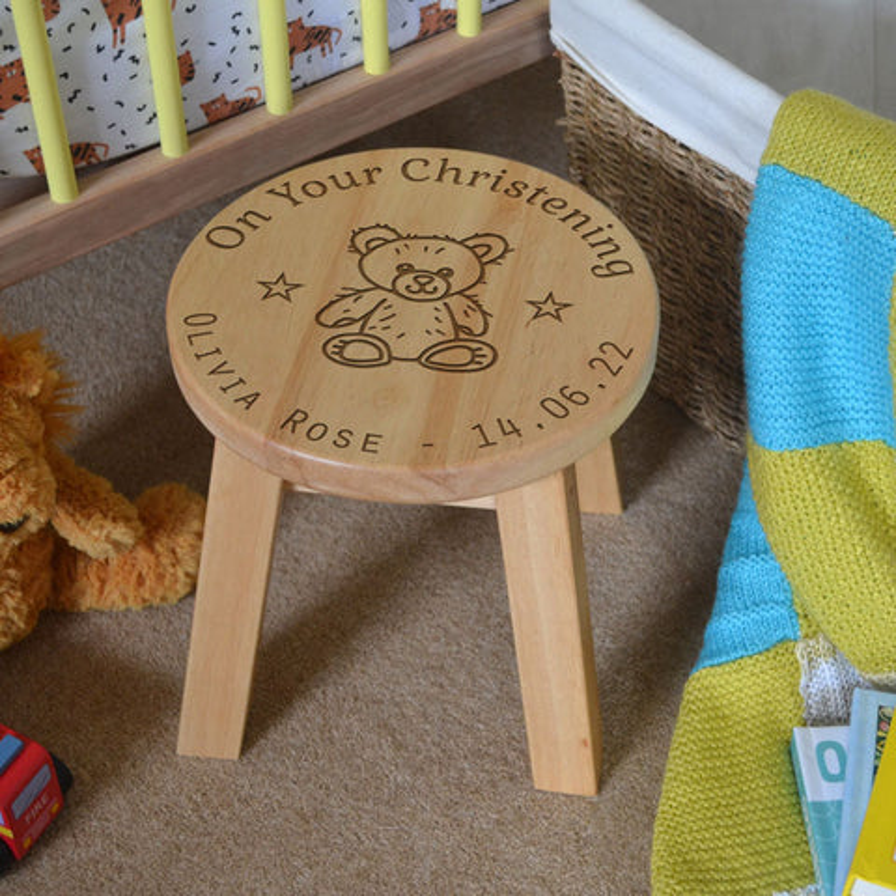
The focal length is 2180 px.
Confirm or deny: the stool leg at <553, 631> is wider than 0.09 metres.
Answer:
No.
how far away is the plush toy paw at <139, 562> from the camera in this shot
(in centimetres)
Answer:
~137.7 centimetres.
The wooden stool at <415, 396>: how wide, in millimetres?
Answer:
~249 millimetres.
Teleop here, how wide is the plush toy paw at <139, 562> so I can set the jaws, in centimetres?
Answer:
~6.7 centimetres.
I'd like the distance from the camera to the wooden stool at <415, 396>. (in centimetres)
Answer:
~115.1 centimetres.
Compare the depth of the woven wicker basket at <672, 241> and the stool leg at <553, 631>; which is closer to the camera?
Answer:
The stool leg.
